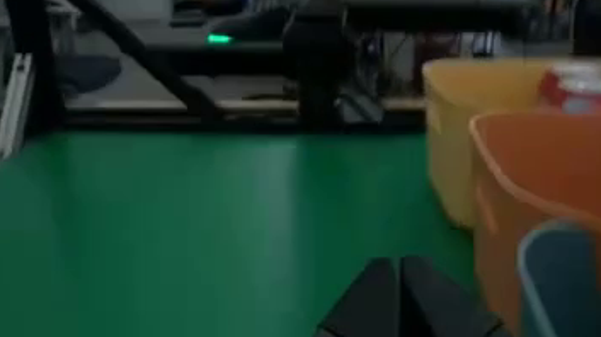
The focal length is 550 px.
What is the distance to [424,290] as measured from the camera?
0.086m

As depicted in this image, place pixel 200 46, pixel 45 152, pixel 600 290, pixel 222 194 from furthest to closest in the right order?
pixel 200 46
pixel 45 152
pixel 222 194
pixel 600 290

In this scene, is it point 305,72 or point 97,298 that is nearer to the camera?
point 97,298

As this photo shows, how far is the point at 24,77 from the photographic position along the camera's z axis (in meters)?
0.707

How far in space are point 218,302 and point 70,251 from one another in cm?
15.0

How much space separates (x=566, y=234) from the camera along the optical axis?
9.26 inches

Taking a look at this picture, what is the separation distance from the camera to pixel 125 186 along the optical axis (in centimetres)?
58.2

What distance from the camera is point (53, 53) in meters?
0.726

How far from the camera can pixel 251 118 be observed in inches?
30.19

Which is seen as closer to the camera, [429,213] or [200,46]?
[429,213]

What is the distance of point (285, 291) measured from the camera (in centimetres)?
40.2

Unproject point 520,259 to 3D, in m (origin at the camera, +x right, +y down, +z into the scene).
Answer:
(0.084, 0.035, 0.207)

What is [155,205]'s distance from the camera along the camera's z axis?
54.2cm

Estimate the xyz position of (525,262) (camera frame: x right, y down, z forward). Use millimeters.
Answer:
(89, 37, 212)

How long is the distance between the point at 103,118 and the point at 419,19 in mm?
626

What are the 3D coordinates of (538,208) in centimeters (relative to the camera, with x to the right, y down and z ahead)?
(11.1, 1.9, 25.0)

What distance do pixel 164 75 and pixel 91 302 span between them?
39.3 centimetres

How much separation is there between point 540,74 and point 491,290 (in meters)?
0.318

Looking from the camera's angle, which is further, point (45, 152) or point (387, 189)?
point (45, 152)

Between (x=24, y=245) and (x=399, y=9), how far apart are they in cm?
82.9

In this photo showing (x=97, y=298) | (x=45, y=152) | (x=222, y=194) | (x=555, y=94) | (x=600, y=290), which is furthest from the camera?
(x=45, y=152)

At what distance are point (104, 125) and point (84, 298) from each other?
0.419 metres

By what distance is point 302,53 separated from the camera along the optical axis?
2.304ft
